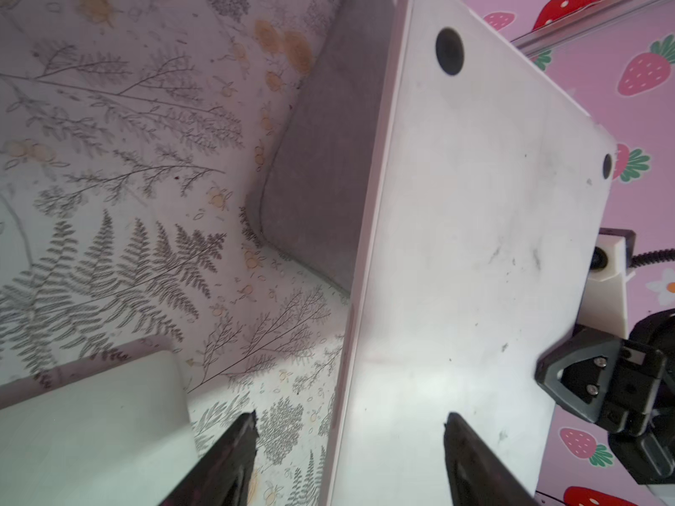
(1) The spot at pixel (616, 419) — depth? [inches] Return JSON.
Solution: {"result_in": 7.3}
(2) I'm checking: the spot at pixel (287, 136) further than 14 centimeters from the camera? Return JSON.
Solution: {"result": true}
